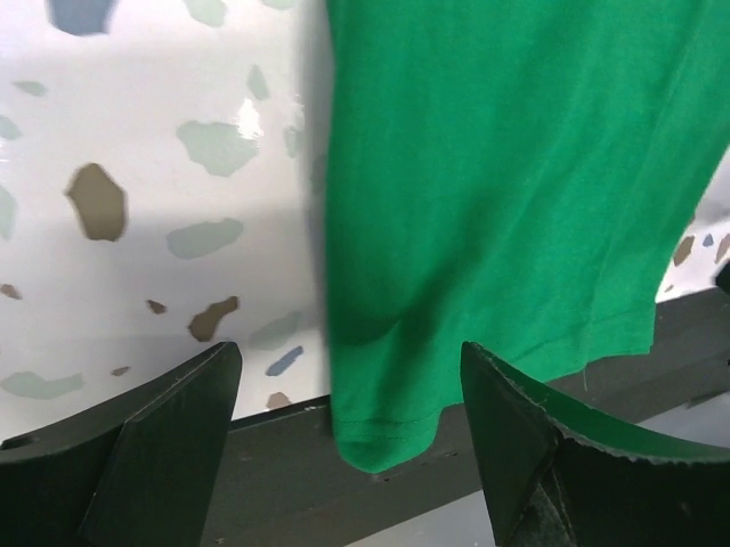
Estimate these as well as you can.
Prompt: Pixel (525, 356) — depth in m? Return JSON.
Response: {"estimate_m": 0.201}

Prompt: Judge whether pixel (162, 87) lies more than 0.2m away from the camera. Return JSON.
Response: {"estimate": false}

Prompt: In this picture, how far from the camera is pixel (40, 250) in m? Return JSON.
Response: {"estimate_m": 0.110}

